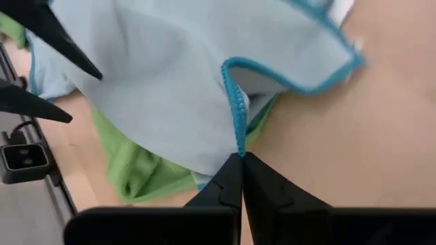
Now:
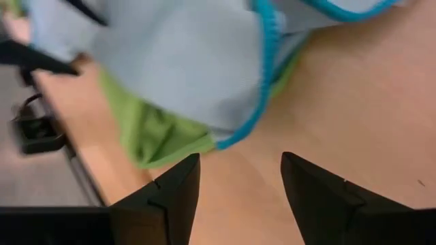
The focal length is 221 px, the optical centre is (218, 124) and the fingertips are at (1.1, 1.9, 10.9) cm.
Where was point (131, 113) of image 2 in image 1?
[123, 151]
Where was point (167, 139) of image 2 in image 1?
[153, 176]
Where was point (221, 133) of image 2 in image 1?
[202, 176]
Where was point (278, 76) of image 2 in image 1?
[253, 127]
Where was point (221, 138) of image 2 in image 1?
[201, 181]
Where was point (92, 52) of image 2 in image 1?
[86, 93]
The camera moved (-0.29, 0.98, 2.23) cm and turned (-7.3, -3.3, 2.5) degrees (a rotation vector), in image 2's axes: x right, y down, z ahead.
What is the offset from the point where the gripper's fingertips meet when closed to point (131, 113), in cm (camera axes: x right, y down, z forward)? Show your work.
In image 1: (123, 151)
Lens distortion: small, but the point shifts too little to triangulate reliably
Depth ≈ 16.5 cm
Right of the camera = (x - centre x) × depth / focal length = (131 - 218) × 16.5 / 221 = -6.5 cm
Down from the camera = (y - centre y) × depth / focal length = (113 - 124) × 16.5 / 221 = -0.8 cm
Offset = (right, down, depth) - fingertips = (-6.5, -0.8, 16.5) - (1.1, 1.9, 10.9) = (-7.6, -2.7, 5.6) cm
Would closing now pinch that exact spot? no
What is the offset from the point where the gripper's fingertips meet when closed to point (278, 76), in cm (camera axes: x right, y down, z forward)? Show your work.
In image 1: (253, 127)
Lens distortion: small
Corrected for the turn = (253, 127) rotated by (7.3, 3.3, -2.5) degrees = (266, 97)
Parallax in y = 97 - 76 = 21 px
Pixels from centre = 97 - 124 = -27 px
Depth = (focal length × move down - pixels from centre × move ahead) / parallax = (221 × 0.98 - (-27) × 2.23) / 21 = (216.58 - (-60.21)) / 21 = 276.79 / 21 = 13.2 cm
Right of the camera = (x - centre x) × depth / focal length = (278 - 218) × 13.2 / 221 = 3.6 cm
Down from the camera = (y - centre y) × depth / focal length = (76 - 124) × 13.2 / 221 = -2.9 cm
Offset = (right, down, depth) - fingertips = (3.6, -2.9, 13.2) - (1.1, 1.9, 10.9) = (2.5, -4.8, 2.3) cm
Would closing now pinch that exact spot? no
